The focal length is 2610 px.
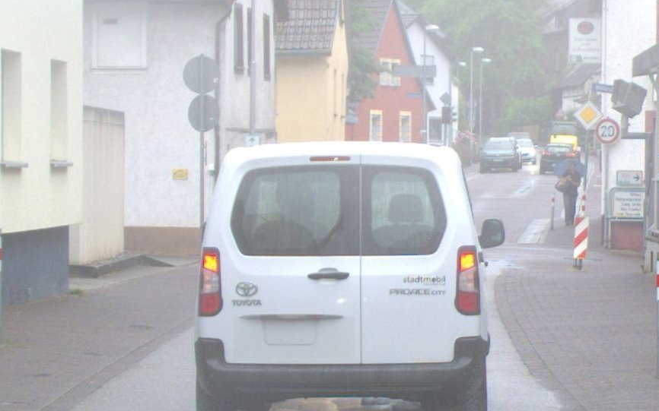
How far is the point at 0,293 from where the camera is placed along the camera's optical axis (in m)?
27.8

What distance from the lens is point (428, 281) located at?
15.0 m

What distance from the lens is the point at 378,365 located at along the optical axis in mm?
15055

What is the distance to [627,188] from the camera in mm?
58480

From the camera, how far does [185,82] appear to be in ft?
168

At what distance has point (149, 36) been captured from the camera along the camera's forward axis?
51.5 metres

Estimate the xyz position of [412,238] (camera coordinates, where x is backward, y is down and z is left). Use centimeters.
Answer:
(-1505, 19, -48)

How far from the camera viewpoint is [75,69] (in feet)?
107

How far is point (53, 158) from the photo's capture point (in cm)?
3001

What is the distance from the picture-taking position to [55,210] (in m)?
30.2
